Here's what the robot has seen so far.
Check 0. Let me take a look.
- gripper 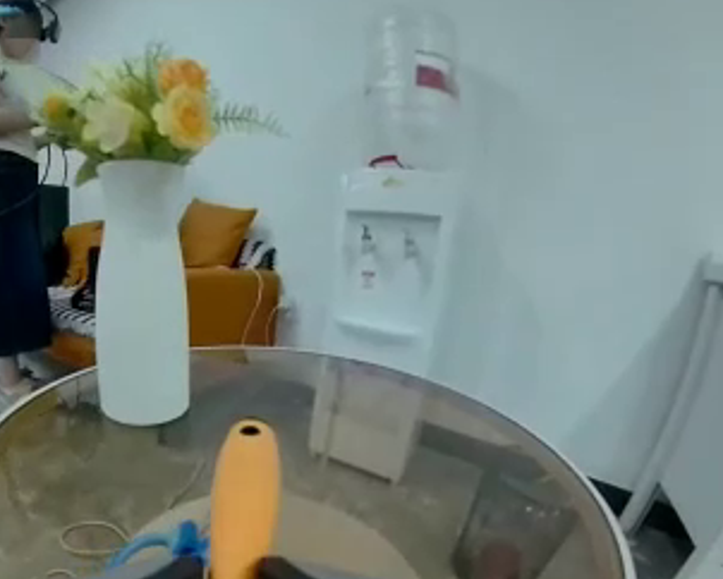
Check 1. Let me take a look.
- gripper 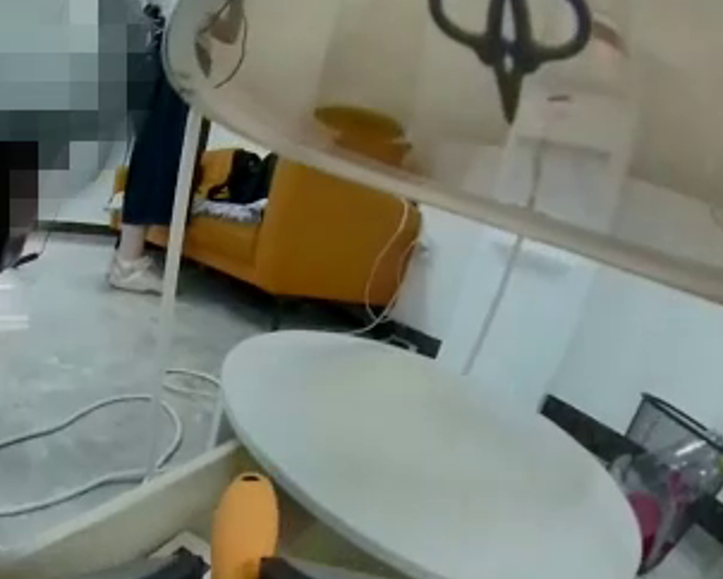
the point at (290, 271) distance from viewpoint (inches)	41.6
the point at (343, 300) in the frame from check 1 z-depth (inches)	49.8
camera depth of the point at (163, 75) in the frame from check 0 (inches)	8.6
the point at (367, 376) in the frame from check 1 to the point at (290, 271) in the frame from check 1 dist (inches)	27.5
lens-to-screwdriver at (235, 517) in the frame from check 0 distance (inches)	3.6
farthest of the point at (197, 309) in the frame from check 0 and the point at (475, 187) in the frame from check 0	point at (475, 187) in the frame from check 0
